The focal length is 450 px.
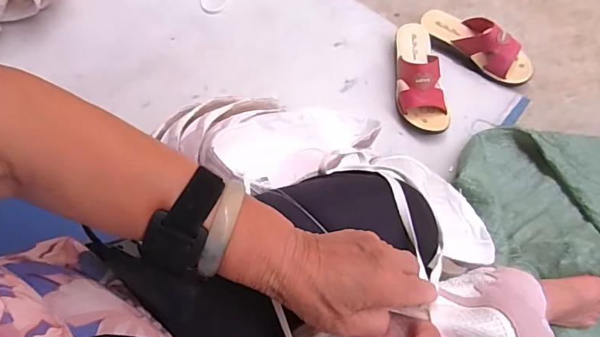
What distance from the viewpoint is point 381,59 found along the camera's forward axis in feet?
2.925

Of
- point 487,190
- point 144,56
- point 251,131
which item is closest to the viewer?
point 251,131

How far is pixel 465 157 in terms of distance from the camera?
30.78 inches

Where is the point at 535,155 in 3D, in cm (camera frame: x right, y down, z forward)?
(41.3, -2.2, 80.9)

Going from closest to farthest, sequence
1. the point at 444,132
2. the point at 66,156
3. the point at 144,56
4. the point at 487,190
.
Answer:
the point at 66,156 < the point at 487,190 < the point at 444,132 < the point at 144,56

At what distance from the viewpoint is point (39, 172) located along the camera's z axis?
0.799ft

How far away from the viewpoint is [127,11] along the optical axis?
0.952 metres

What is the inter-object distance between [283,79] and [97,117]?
66.5 centimetres

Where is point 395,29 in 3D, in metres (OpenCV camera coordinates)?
(0.189, -0.276, 0.909)

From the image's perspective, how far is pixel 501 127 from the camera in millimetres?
836

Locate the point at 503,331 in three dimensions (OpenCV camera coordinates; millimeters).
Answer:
(147, 118, 329)

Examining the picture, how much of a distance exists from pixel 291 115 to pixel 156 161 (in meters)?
0.311

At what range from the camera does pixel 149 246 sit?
11.14 inches

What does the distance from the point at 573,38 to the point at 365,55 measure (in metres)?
0.416

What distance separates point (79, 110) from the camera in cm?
26.3

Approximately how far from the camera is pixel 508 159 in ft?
2.686

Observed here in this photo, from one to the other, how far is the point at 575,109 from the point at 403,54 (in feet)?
1.090

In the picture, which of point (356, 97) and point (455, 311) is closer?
point (455, 311)

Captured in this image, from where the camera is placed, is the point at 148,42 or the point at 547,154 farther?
the point at 148,42

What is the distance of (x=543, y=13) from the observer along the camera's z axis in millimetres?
962

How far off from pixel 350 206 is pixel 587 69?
0.741 metres

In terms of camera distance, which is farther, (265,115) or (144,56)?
(144,56)

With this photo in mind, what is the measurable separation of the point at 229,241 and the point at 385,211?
0.170 m
